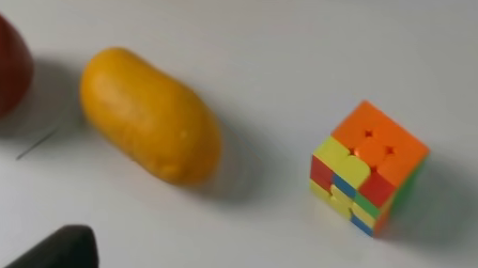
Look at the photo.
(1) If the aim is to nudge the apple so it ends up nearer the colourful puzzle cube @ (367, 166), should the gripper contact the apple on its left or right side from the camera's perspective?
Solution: left
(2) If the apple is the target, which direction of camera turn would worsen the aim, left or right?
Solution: right
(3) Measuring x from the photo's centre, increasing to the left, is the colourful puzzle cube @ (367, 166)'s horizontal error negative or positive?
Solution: negative
